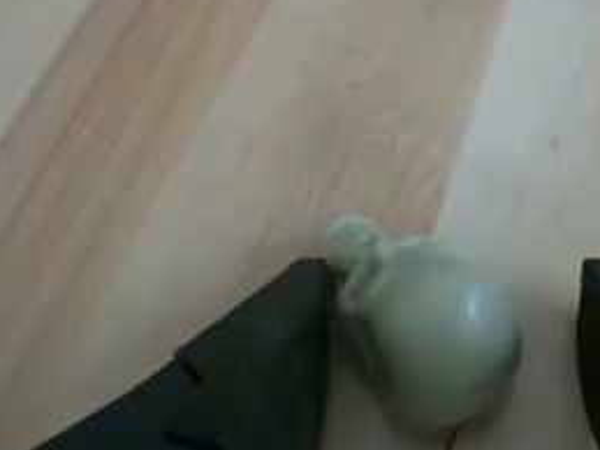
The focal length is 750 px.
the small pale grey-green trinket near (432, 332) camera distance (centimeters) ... 9.3
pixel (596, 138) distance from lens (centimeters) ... 12.3
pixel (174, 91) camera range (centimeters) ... 13.7
